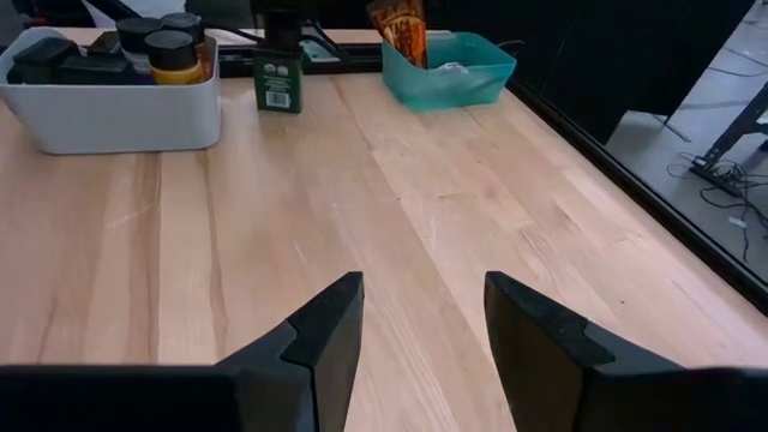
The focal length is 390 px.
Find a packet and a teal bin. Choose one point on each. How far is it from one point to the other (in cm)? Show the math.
Packet: at (399, 19), depth ≈ 55.7 cm
Teal bin: at (436, 89), depth ≈ 56.3 cm
Gap across the image ≈ 11.3 cm
Depth gap = 56.3 − 55.7 = 0.6 cm
Distance = √(gap across the image² + depth gap²) = √(11.3² + 0.6²) = 11.3 cm
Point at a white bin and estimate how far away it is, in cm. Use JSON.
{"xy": [81, 119], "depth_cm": 38.0}
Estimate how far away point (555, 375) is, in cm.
6.8
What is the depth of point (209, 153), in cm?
44.1
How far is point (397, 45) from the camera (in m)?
0.57
